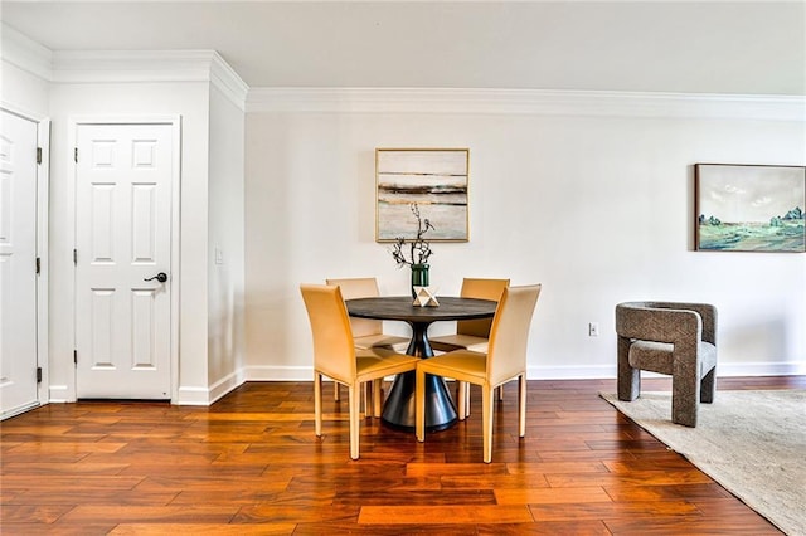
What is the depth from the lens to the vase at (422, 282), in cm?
281.4
